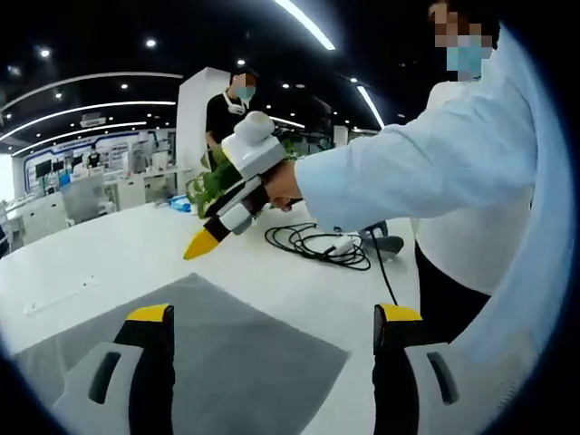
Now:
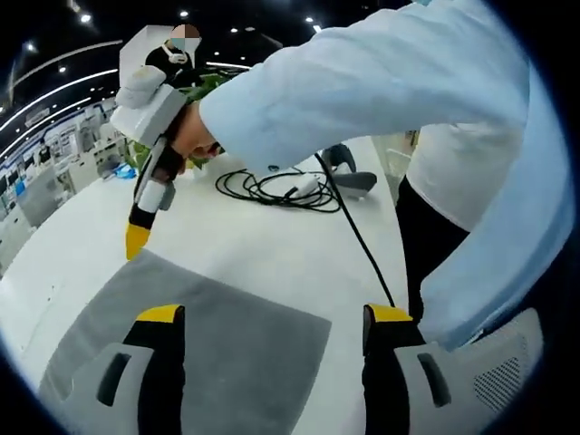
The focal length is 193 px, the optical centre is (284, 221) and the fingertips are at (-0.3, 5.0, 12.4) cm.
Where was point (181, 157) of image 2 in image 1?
[268, 198]
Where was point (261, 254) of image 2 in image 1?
[298, 295]
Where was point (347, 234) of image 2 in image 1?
[374, 288]
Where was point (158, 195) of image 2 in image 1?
[241, 217]
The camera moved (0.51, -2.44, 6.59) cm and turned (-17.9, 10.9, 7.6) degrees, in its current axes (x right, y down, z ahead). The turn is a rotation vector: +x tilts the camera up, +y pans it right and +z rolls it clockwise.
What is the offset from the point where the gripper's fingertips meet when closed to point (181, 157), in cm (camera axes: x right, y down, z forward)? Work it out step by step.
In image 1: (268, 198)
Lens distortion: too large to triangulate
Depth by eye ~ 16.0 cm
Right of the camera ~ -9.9 cm
Down from the camera ~ -6.2 cm
From the fingertips = (right, down, depth) - fingertips = (-9.9, -6.2, 16.0) - (-0.3, 5.0, 12.4) = (-9.6, -11.2, 3.6) cm
Between the fingers? no
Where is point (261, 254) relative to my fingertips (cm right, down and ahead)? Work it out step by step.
In image 1: (298, 295)
Lens distortion: too large to triangulate
Depth by eye ~ 29.6 cm
Right of the camera = (x - centre x) * depth / focal length = (261 - 284) * 29.6 / 193 = -3.5 cm
Down from the camera = (y - centre y) * depth / focal length = (254 - 221) * 29.6 / 193 = 5.1 cm
From the fingertips = (right, down, depth) - fingertips = (-3.5, 5.1, 29.6) - (-0.3, 5.0, 12.4) = (-3.2, 0.1, 17.2) cm
Between the fingers? no
